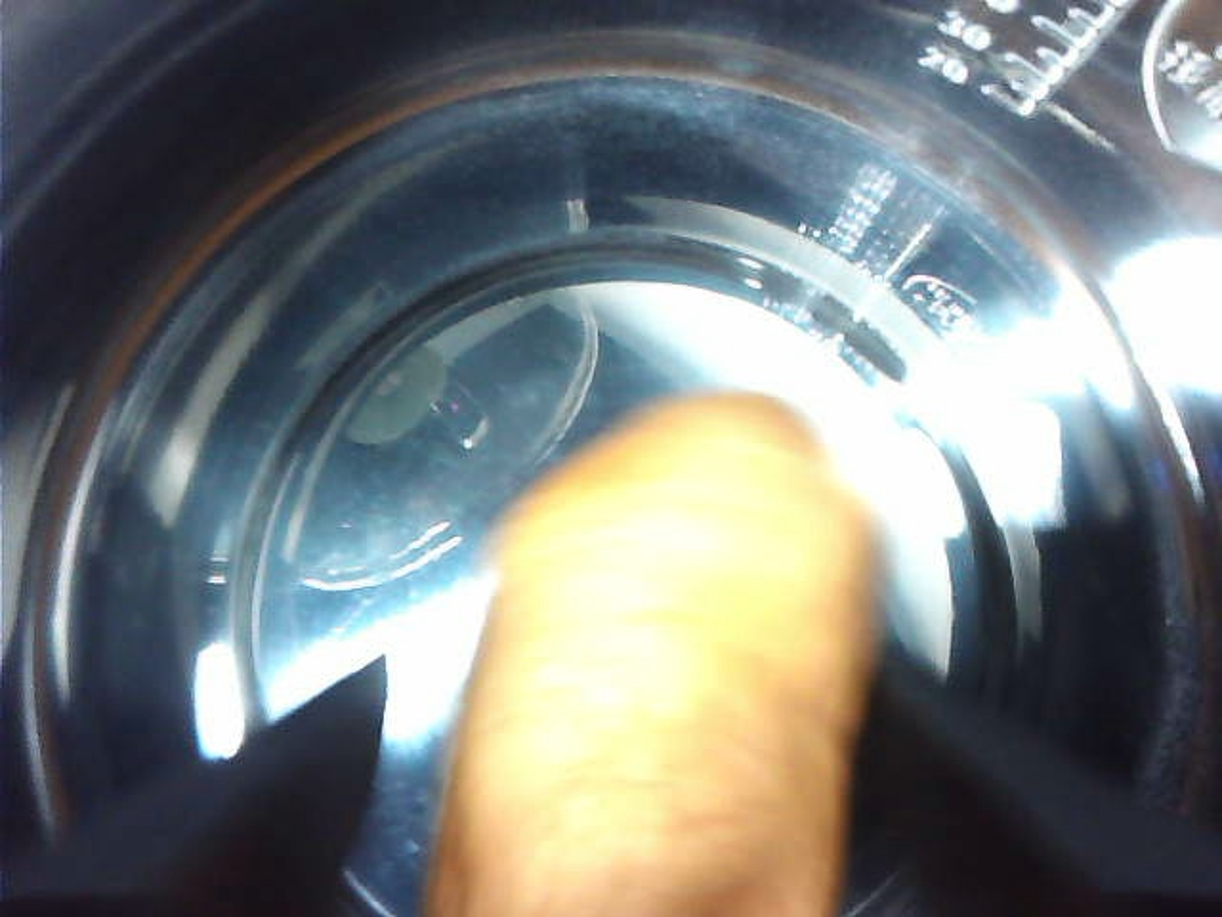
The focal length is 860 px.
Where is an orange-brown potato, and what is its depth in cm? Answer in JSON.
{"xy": [659, 721], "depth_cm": 8.5}
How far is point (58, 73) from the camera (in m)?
0.105
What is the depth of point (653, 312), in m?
0.160
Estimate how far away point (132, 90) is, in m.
0.113
